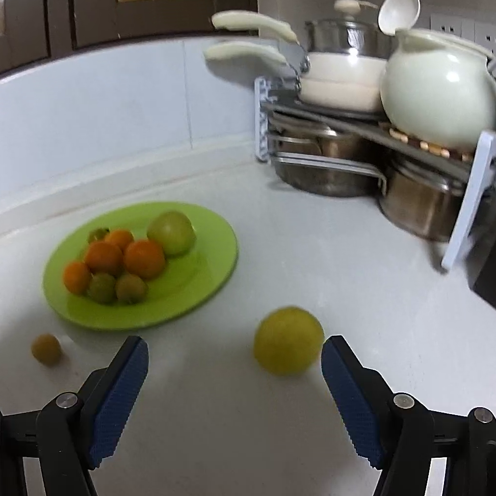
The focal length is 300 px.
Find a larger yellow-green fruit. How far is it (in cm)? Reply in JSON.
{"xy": [288, 348], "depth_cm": 19.3}
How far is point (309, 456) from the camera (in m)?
0.163
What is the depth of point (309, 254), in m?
0.333
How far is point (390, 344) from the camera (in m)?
0.230
